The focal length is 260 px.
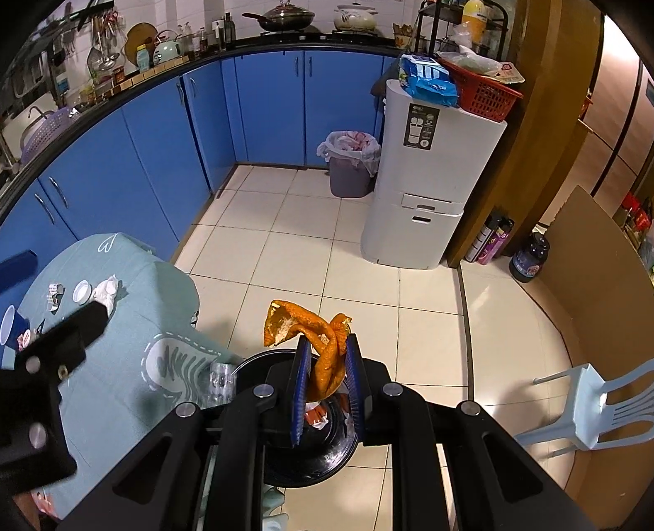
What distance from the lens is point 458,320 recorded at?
924 mm

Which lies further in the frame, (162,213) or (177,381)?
(162,213)

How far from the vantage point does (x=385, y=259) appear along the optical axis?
3.463 feet

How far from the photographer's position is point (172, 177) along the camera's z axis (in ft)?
3.01

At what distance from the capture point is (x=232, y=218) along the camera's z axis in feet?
4.05

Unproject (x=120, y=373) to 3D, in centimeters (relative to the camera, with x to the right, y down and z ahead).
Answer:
(-24.5, 12.4, 20.5)

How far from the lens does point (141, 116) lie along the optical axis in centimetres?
61.9

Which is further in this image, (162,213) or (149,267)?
(162,213)

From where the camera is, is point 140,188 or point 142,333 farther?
point 140,188

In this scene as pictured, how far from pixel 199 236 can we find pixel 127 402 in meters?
1.09

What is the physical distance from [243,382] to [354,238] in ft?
2.96

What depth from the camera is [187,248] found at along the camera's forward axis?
1.10 metres

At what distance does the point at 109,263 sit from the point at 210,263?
770 mm

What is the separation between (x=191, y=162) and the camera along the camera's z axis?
40.56 inches

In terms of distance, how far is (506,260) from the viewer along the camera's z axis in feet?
3.56

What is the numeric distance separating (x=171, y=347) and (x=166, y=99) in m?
1.01

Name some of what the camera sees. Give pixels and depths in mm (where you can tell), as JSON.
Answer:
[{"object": "black trash bin", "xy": [286, 460]}, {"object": "red-and-white wrapper", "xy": [317, 415], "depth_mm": 508}, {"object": "blue cup", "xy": [10, 326]}, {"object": "white cap", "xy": [83, 292]}]

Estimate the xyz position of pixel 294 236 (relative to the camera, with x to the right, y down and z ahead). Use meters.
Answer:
(-0.148, -0.132, 1.160)
